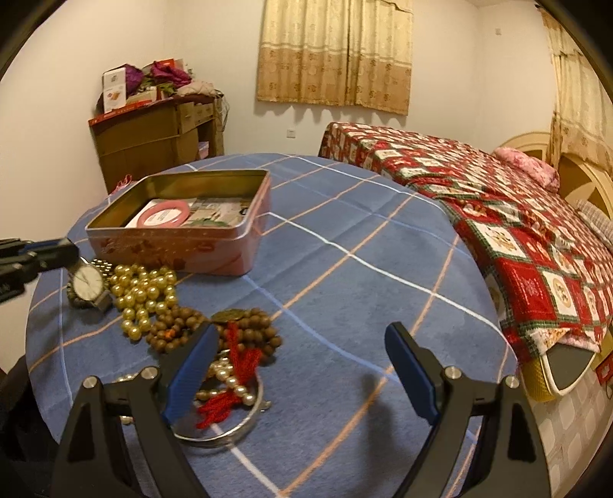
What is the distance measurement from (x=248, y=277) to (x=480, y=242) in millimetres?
336

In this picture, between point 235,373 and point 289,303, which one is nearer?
point 235,373

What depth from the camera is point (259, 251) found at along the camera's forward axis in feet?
0.76

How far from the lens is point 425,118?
6.412ft

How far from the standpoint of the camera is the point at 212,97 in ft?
4.53

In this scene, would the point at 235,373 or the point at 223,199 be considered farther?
the point at 223,199

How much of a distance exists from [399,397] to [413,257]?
0.483 feet

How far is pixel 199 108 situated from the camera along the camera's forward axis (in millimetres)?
1249

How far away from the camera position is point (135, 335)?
0.14 m

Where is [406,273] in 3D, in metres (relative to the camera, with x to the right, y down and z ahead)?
(0.099, 0.012, 0.202)

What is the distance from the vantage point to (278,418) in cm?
10.5

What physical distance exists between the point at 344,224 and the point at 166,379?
246 mm

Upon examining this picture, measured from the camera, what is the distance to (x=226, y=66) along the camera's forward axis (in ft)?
5.05

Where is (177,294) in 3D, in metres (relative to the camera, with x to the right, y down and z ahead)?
(-0.105, 0.028, 0.182)

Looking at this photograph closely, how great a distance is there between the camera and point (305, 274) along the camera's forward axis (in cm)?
20.7

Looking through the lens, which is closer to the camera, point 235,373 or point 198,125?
point 235,373

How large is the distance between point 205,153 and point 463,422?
77.30 inches
